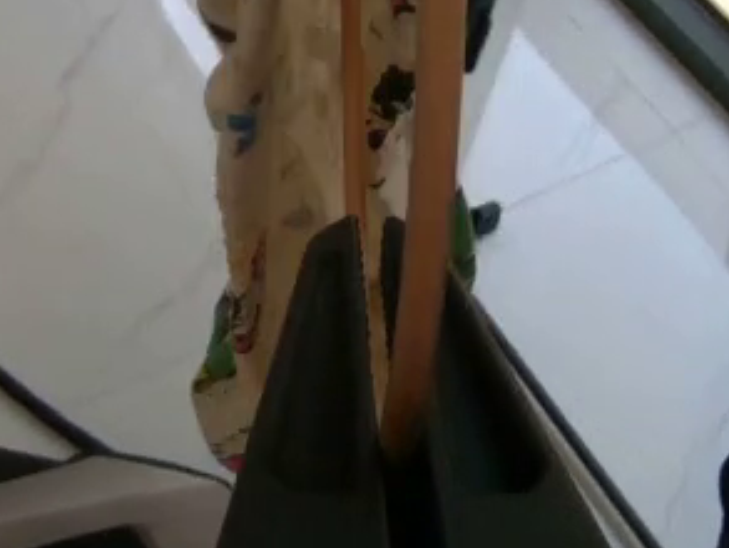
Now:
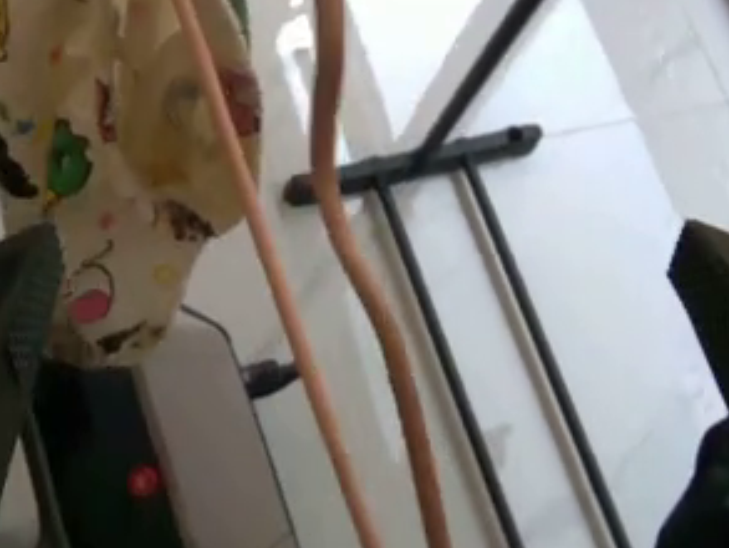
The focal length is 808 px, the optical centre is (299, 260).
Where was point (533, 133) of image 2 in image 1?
[492, 210]
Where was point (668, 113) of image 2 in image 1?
[617, 157]
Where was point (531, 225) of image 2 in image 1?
[514, 298]
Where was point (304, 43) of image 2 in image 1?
hidden
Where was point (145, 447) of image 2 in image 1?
out of view
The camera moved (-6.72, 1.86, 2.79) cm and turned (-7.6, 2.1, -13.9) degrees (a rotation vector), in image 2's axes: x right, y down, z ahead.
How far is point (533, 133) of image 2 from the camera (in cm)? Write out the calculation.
In image 1: (492, 210)
Lens distortion: small
Corrected for the turn = (492, 210) rotated by (7.6, -2.1, 13.9) degrees = (483, 148)
Parallax in x = 483 - 533 = -50 px
Pixels from centre = 483 - 299 = 184 px
Depth = (focal length * move right - pixels from centre * move ahead) / parallax = (808 * (-6.72) - 184 * 2.79) / (-50) = (-5429.76 - 513.36) / (-50) = -5943.12 / (-50) = 118.9 cm
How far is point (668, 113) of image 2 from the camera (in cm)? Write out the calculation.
In image 1: (617, 157)
Lens distortion: small
Corrected for the turn = (617, 157) rotated by (7.6, -2.1, 13.9) degrees = (618, 126)
Parallax in x = 618 - 668 = -50 px
Pixels from centre = 618 - 299 = 319 px
Depth = (focal length * move right - pixels from centre * move ahead) / parallax = (808 * (-6.72) - 319 * 2.79) / (-50) = (-5429.76 - 890.01) / (-50) = -6319.77 / (-50) = 126.4 cm
